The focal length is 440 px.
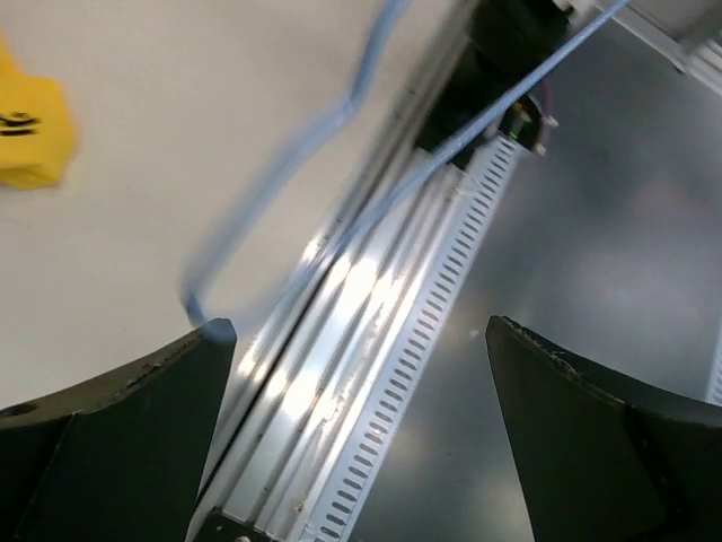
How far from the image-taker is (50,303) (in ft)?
1.23

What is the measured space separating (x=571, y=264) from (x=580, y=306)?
0.162ft

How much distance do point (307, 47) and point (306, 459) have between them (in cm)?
43.1

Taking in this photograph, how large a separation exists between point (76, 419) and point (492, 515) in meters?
0.45

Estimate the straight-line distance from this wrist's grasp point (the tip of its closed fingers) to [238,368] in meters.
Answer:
0.28

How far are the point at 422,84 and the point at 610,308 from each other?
0.34 m

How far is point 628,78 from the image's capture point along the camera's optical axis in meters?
0.60

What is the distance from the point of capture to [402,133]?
0.50 m

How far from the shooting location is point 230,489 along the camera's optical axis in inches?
14.94

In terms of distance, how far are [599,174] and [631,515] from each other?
57.6 centimetres

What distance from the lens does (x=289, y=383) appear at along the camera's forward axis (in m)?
0.41

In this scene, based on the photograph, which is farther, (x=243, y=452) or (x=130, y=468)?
(x=243, y=452)

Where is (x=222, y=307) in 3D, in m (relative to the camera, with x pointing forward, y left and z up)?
(0.410, 0.117, -0.025)

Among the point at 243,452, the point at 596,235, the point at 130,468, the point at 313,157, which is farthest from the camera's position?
the point at 596,235

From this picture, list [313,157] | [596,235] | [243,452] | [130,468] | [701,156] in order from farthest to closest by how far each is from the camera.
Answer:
[701,156], [596,235], [313,157], [243,452], [130,468]

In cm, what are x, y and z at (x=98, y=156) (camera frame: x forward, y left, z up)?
(41.2, 23.3, 11.6)

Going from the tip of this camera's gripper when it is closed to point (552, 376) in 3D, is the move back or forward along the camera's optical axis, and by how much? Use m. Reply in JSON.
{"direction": "back", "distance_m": 0.052}

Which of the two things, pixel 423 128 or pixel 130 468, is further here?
pixel 423 128

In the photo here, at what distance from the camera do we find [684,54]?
0.63 metres

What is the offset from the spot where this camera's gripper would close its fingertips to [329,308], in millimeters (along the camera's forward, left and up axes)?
(285, 17, -11)

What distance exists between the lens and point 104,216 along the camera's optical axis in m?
0.40

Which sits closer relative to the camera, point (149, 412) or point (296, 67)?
point (149, 412)

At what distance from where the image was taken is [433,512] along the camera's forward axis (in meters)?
0.42

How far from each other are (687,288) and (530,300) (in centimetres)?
23.2

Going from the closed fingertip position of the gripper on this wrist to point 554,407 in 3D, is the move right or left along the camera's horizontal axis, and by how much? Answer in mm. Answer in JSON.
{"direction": "right", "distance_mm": 48}

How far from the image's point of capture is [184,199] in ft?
1.39

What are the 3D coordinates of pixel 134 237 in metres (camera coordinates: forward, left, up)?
(0.404, 0.195, 0.039)
